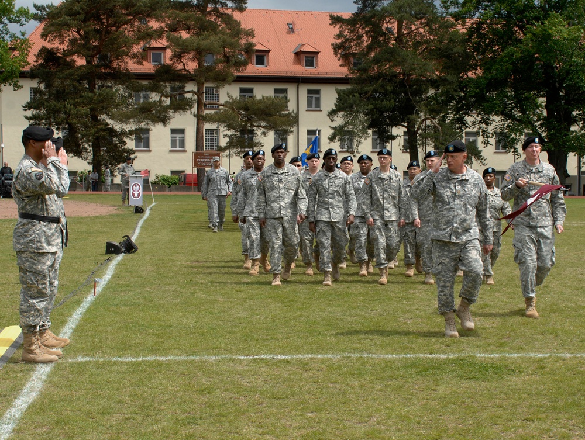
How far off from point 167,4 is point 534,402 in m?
45.7

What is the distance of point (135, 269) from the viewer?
12906 mm

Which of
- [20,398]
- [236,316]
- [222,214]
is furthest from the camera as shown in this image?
[222,214]

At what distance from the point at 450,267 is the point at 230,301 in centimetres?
336

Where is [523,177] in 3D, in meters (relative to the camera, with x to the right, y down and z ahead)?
(2.80, -0.52, 8.97)

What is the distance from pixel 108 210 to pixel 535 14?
103ft

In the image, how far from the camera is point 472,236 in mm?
7695

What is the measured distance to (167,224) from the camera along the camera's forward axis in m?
23.4

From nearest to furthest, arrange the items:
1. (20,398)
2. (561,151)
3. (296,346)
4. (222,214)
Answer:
(20,398)
(296,346)
(222,214)
(561,151)

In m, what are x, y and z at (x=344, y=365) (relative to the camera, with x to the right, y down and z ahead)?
(0.46, 1.29, 6.54)

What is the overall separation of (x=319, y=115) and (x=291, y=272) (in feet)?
174

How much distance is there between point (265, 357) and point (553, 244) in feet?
13.9

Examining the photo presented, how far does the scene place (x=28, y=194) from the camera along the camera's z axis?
6523 millimetres

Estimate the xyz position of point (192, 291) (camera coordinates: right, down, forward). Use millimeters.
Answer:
(-1455, 1041, 10789)

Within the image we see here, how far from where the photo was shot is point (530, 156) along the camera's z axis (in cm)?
894

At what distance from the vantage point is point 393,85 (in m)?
50.5

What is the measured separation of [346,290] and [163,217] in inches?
634

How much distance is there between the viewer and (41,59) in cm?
5197

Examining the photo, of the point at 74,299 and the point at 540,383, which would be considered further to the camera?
the point at 74,299

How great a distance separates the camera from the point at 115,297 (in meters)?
9.94

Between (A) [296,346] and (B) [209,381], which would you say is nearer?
(B) [209,381]

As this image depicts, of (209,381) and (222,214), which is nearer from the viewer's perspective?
(209,381)

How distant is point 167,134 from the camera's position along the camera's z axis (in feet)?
213
